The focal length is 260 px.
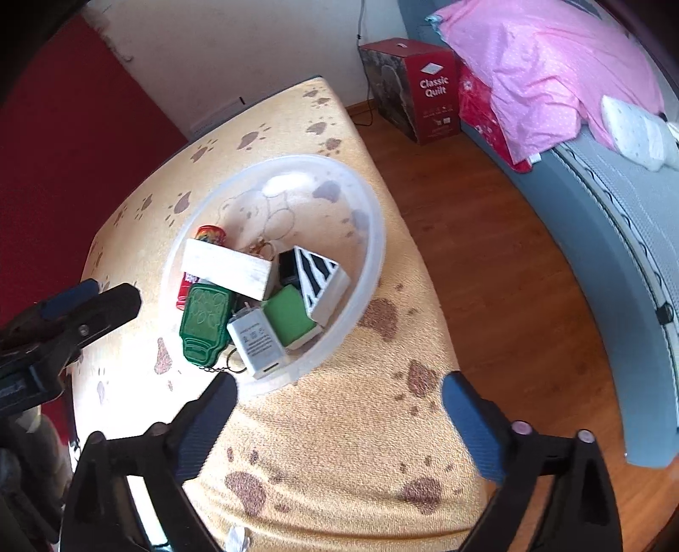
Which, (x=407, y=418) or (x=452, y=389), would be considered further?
(x=407, y=418)

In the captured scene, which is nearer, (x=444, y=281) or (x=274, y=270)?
(x=274, y=270)

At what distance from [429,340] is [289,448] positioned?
0.421 feet

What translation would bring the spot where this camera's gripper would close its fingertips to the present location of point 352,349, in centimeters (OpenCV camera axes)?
(0.7, -0.1, 5.4)

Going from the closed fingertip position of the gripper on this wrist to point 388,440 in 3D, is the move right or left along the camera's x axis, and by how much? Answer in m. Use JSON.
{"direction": "right", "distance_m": 0.030}

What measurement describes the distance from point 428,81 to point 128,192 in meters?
1.424

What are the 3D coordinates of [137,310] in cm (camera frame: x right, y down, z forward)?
(-10.6, 0.6, 10.6)

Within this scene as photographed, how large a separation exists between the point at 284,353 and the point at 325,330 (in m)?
0.038

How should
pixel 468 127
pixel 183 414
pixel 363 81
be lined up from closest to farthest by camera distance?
pixel 183 414, pixel 468 127, pixel 363 81

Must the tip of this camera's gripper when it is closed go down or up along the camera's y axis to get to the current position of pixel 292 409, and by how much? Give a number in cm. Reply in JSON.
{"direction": "down", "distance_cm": 4.5}

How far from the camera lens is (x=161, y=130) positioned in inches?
40.61

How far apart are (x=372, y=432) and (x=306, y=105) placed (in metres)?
0.442

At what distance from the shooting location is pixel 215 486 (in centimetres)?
17.2

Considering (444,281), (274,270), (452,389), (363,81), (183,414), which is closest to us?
(183,414)

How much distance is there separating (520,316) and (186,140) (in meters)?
2.027

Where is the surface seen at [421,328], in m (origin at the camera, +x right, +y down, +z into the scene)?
(0.055, 0.020, 0.174)

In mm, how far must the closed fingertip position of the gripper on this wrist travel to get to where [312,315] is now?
53

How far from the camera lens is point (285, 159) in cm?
23.2

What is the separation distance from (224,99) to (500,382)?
1.988 meters

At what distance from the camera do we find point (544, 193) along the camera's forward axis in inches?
28.17

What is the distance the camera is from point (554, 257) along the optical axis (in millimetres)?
762

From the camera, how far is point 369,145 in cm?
126.8

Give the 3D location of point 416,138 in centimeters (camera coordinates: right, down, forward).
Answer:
(39.3, -83.3, 113.0)

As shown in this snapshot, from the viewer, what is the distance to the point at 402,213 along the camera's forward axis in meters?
1.041

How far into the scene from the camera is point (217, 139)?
1.266 feet

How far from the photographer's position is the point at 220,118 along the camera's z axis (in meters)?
1.247

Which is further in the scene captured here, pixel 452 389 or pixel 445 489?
pixel 445 489
